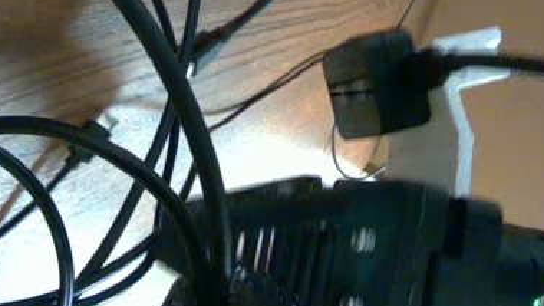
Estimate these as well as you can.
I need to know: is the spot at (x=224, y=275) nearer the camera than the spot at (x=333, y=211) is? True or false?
true
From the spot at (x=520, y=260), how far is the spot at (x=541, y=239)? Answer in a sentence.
The direct distance between the spot at (x=520, y=260) and the spot at (x=541, y=239) works out to 0.8 inches.
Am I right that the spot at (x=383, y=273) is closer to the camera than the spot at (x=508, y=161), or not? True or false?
true
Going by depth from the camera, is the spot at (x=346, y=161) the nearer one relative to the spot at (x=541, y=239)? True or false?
false
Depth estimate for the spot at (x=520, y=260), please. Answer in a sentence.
The z-distance from the camera to the spot at (x=520, y=260) is 7.2 inches.
